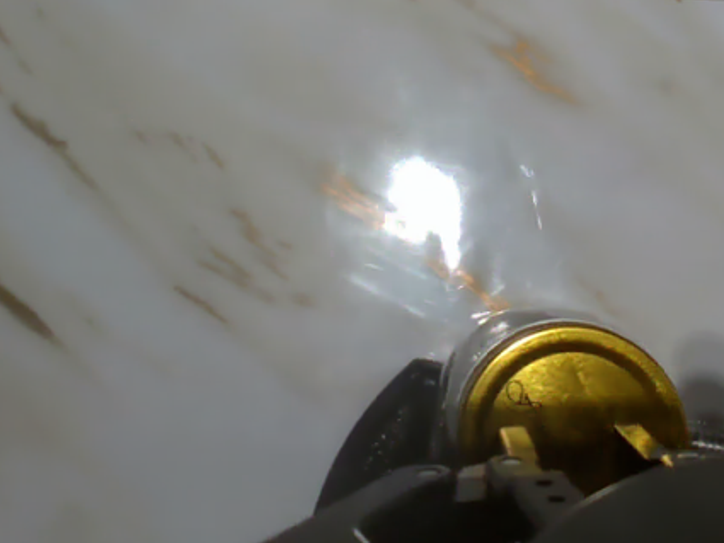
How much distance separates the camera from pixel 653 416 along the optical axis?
0.688 feet

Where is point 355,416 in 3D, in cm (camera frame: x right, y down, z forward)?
(-0.3, 6.1, 32.8)

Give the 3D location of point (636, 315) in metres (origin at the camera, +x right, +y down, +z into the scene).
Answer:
(0.116, 0.019, 0.318)

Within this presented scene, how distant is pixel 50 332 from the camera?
34.2cm

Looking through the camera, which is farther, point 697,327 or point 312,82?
point 312,82

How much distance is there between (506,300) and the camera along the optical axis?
0.324 m

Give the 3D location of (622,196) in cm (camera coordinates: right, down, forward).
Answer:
(11.2, -3.2, 32.1)

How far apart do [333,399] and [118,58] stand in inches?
6.84

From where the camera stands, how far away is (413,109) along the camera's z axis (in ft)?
1.091

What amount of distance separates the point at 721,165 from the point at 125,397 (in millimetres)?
271

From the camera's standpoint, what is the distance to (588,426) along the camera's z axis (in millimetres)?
210

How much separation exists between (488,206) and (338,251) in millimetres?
67

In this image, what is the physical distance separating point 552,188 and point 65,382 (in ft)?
0.727

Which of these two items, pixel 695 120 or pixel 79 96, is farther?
pixel 79 96

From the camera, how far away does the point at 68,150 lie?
34.7 centimetres

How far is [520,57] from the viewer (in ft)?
1.079

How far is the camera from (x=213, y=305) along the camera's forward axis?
336mm

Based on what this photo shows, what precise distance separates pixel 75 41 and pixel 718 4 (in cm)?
27.9

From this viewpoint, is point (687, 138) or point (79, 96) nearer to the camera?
point (687, 138)

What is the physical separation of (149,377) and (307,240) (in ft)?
0.287

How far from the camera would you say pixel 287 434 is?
33.0 centimetres
